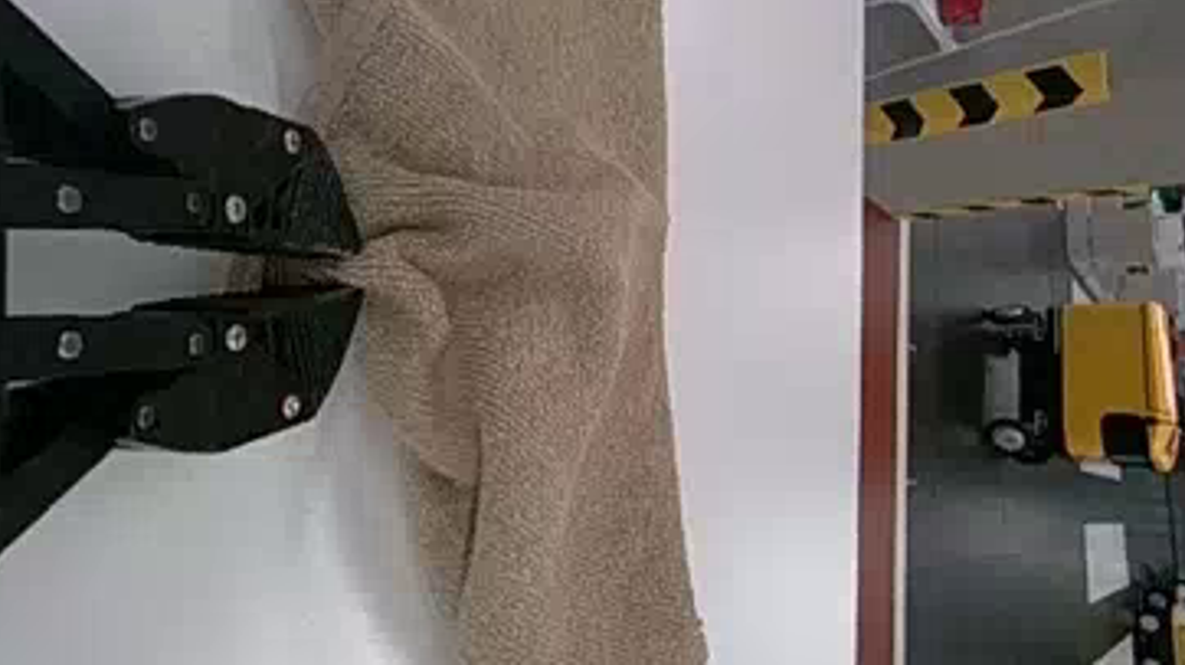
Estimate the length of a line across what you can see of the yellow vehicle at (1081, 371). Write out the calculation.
Physical size ≈ 71.9 cm
Edges: (1080, 307), (1084, 461)
Size in the image = √((1084 − 1080)² + (461 − 307)²) = 154 px
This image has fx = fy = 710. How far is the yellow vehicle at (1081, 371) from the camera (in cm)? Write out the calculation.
Distance = focal length × physical size ÷ size in the image = 710 × 71.9 ÷ 154 = 331.5 cm
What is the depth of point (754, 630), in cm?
35.7
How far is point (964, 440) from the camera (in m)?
3.29
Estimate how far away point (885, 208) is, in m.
2.65
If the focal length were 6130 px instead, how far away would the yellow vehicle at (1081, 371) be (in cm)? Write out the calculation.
Distance = focal length × physical size ÷ size in the image = 6130 × 71.9 ÷ 154 = 2862.0 cm
